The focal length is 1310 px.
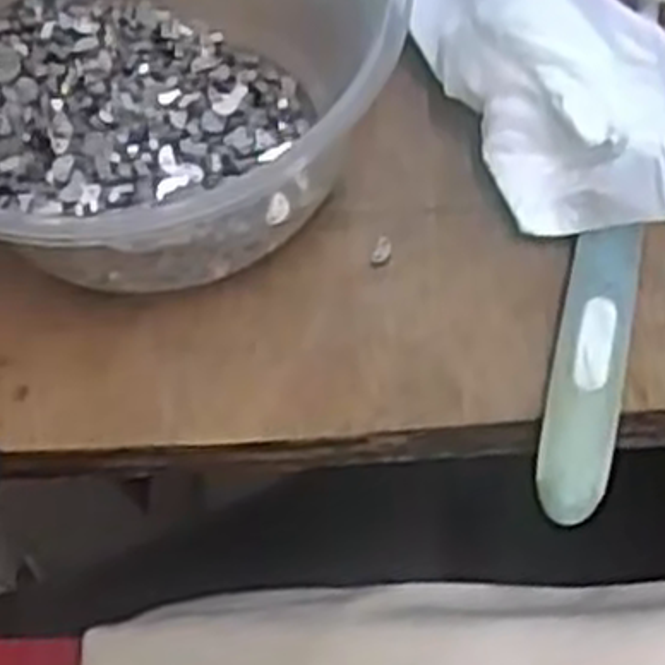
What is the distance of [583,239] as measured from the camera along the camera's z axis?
278 mm

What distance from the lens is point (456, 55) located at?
27.8 cm

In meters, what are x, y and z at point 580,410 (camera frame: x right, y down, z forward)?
(0.048, 0.015, 0.254)

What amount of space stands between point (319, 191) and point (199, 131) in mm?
31

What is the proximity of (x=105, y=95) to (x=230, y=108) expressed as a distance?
0.028 m

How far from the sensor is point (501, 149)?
28.1 cm

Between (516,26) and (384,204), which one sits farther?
(384,204)

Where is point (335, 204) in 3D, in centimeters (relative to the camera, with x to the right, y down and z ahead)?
(0.1, -2.9, 29.6)

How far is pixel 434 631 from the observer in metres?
0.286

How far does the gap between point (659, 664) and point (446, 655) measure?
0.144 feet

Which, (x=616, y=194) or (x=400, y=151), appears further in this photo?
(x=400, y=151)

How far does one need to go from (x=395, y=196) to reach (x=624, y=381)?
0.226 ft

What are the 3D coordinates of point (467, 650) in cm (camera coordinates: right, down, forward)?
(2.8, 6.6, 28.2)

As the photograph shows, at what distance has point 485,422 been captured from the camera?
0.270 meters

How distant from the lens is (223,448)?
0.274m

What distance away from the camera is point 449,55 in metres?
0.281

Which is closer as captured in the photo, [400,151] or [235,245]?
[235,245]

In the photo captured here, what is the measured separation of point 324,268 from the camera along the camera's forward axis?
0.956ft

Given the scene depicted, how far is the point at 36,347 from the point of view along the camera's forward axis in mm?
286

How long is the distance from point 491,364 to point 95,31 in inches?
4.71
